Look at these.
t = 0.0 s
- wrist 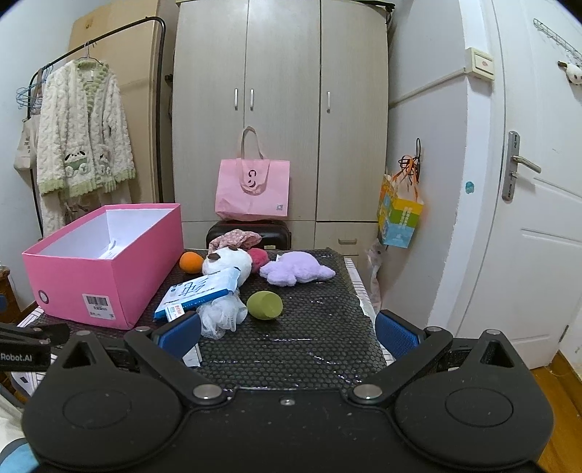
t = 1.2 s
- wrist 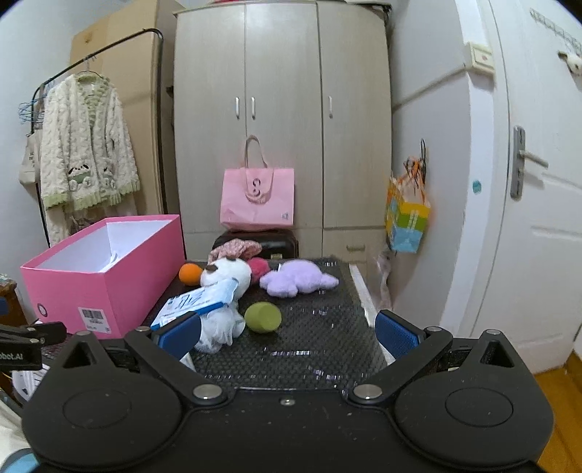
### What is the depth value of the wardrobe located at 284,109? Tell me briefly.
1.114 metres, roughly.

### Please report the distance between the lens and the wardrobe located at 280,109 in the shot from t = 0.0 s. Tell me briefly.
1.121 metres or so.

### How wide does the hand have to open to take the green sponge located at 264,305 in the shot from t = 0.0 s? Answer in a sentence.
That'd be about 0.050 metres.

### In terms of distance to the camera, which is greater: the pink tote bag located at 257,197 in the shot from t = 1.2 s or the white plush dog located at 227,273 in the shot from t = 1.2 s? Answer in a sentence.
The pink tote bag is further.

